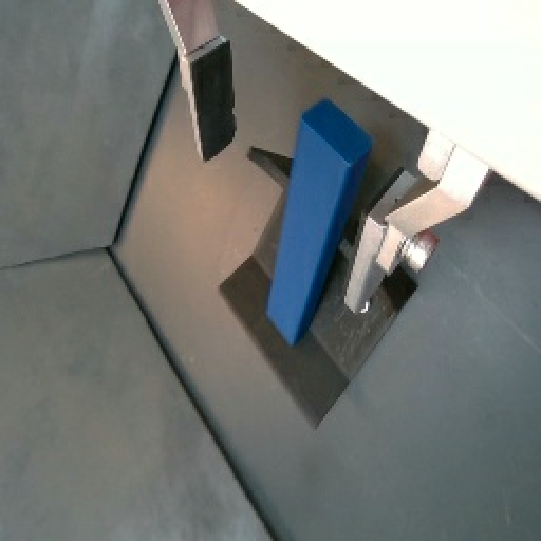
[request] Tell me: point (271, 72) or point (151, 269), which is nearer the camera? Answer in JSON.
[reply] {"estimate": "point (271, 72)"}
[request] Point (136, 45) — depth? Use centimeters. Answer in JSON.
[reply] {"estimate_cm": 33.2}
[request] Determine whether point (214, 250) is positioned farther from the camera than point (495, 187). Answer in JSON.
[reply] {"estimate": true}
[request] How much distance separates the camera from point (206, 176)? Use centimeters. Answer in JSON.
[reply] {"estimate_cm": 33.8}
[request] What is the distance between the camera and point (396, 387)? Use centimeters. Answer in JSON.
[reply] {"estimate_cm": 25.2}
[request] Find the real distance, not the image one, between point (495, 187) and point (271, 72). Use centimeters. Answer in JSON.
[reply] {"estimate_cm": 18.6}
